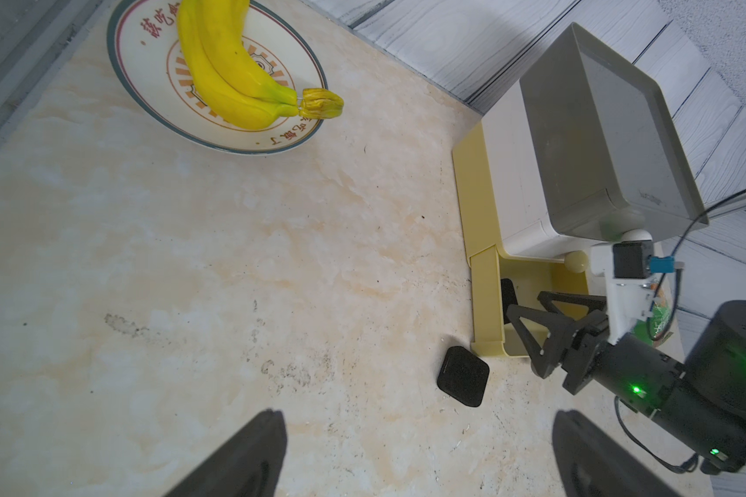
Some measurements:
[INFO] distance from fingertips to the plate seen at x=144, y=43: 40.7 cm.
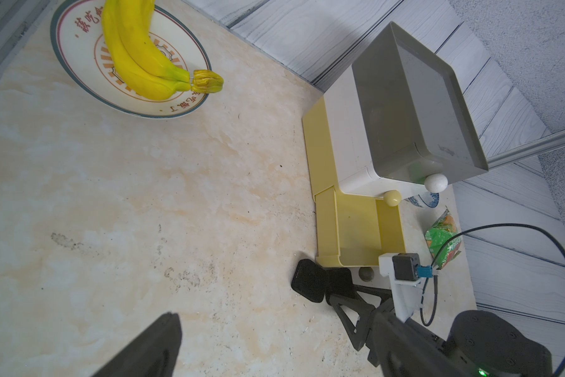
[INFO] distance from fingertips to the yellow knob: 33.6 cm.
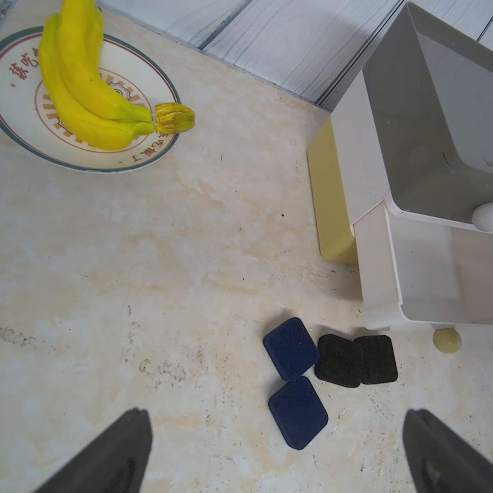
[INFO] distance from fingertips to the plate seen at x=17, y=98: 40.4 cm.
